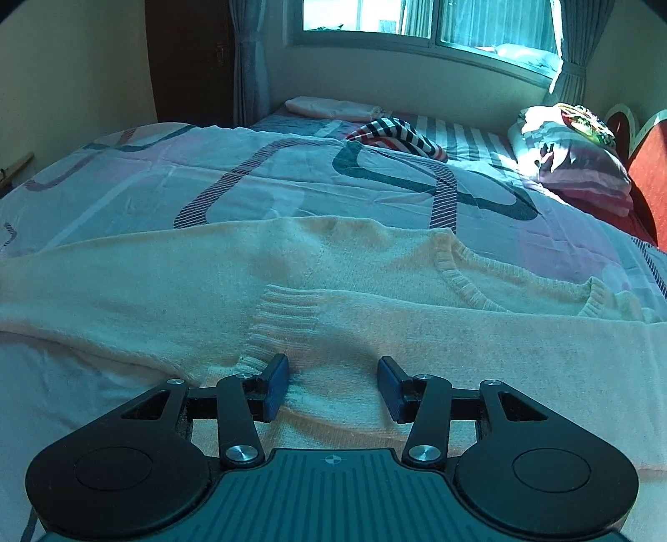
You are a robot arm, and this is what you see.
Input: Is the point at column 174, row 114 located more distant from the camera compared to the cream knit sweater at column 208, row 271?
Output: yes
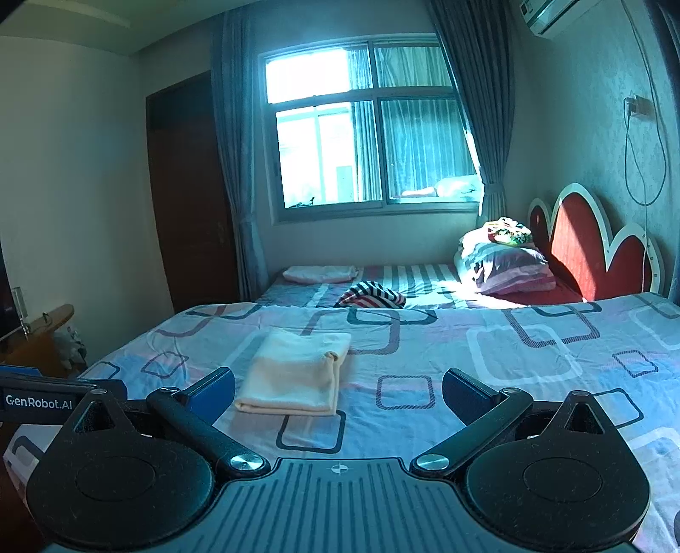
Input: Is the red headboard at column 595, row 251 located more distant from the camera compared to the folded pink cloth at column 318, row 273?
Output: no
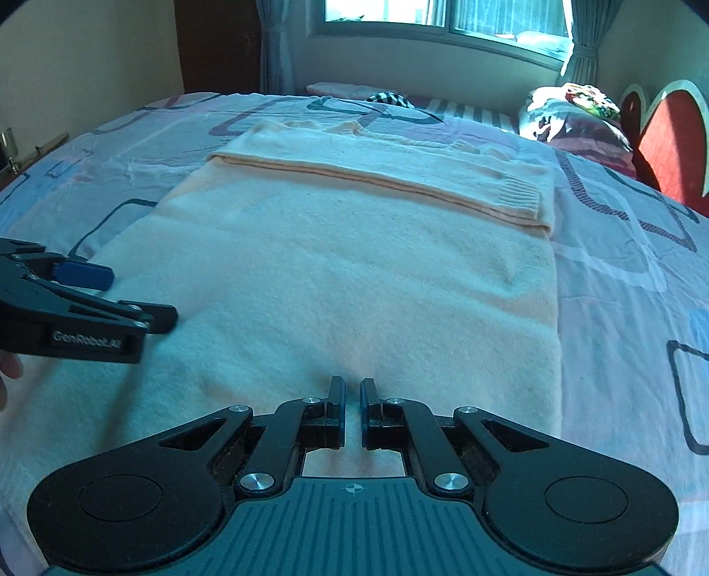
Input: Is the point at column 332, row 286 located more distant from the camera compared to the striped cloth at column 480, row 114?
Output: no
